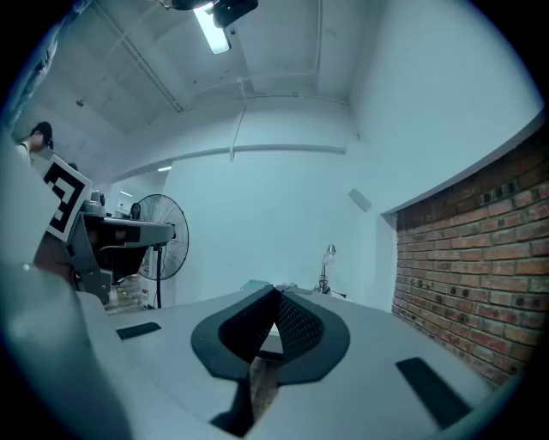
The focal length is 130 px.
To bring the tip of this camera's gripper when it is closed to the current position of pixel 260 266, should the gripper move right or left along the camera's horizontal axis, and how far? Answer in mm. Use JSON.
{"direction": "left", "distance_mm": 114}

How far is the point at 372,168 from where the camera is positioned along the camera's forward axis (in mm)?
935

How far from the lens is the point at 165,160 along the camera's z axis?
1.459 meters

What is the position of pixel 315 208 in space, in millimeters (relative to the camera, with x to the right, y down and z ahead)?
(353, -116, 1101)

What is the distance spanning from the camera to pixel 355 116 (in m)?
1.129

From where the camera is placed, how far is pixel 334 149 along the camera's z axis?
1171mm

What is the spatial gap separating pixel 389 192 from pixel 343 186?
0.426m

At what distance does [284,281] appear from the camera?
3.300 feet

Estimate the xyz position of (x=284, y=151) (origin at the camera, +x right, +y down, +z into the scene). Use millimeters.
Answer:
(100, -735, 1265)

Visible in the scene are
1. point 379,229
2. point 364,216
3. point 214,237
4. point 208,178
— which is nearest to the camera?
point 379,229

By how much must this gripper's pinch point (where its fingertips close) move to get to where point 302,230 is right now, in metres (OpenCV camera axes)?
(0.239, 0.023, 0.968)

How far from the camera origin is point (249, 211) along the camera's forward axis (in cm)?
117.2

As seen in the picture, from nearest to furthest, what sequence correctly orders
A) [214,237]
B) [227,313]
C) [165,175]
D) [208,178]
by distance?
[227,313], [214,237], [208,178], [165,175]

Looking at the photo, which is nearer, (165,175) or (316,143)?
(316,143)

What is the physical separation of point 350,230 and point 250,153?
1.268 metres

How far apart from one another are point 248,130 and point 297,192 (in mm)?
965

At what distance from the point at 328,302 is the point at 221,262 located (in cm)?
119.6

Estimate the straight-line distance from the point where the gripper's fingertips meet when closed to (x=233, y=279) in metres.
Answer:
1.114

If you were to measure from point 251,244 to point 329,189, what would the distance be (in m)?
0.859

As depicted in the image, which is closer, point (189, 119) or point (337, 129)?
point (337, 129)

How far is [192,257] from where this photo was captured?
1.154 metres

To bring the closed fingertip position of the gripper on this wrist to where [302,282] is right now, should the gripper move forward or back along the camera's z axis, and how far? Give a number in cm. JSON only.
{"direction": "forward", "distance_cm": 88.0}

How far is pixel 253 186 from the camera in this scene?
4.011 ft

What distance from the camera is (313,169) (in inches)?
46.59

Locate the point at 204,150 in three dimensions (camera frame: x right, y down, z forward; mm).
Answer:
(-845, -854, 1341)

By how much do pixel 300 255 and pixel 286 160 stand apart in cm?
92.6
